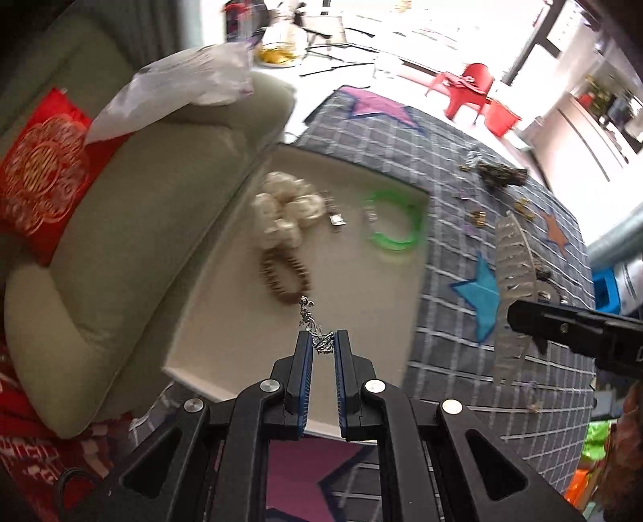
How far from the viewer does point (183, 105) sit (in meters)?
0.387

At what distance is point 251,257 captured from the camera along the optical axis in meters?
0.256

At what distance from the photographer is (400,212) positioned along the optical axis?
304 millimetres

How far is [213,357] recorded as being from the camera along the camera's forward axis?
0.708 feet

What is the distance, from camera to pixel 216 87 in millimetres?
361

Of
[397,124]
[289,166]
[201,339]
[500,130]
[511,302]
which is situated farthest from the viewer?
[500,130]

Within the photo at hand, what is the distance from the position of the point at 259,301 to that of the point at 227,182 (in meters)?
0.327

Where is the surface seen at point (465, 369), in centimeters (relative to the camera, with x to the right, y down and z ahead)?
(16.7, 11.2, 24.4)

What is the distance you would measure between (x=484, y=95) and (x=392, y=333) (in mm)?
2132

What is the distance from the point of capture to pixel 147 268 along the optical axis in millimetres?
357

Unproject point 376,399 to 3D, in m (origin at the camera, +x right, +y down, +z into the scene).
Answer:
(0.018, 0.042, 0.075)

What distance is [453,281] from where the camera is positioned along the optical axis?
28.4 cm

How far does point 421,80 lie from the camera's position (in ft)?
5.396

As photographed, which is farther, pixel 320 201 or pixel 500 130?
pixel 500 130

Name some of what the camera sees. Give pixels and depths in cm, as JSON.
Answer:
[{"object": "pale green sofa", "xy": [168, 209], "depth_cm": 37.7}]

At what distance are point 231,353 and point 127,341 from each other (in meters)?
0.292

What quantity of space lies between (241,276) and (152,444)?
8.26 inches

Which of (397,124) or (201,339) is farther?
(397,124)
